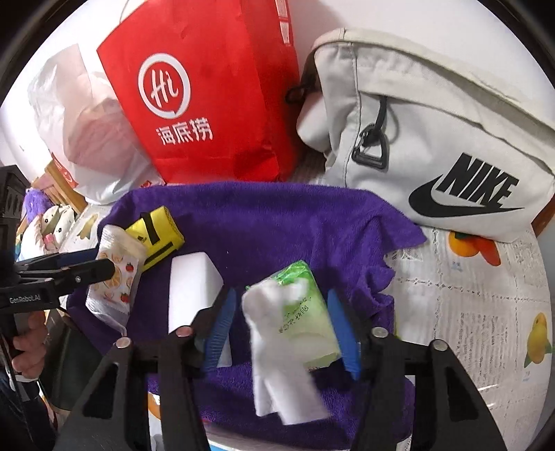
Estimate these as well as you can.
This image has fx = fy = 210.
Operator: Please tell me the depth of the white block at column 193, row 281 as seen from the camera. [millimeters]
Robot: Roughly 135 mm.
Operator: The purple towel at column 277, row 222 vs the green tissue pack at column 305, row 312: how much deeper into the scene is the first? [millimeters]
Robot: Depth difference is 87 mm.
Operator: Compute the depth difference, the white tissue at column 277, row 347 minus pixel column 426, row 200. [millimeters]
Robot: That's about -44 mm.
